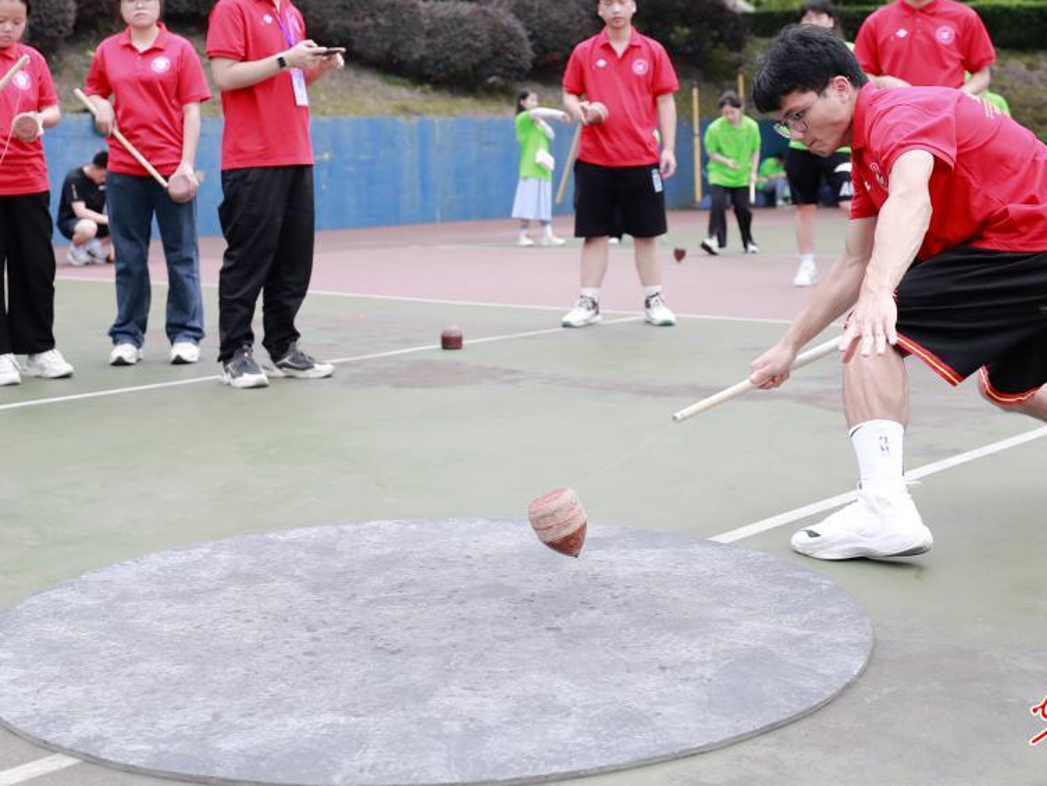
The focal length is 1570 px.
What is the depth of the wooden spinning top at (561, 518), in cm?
381.2
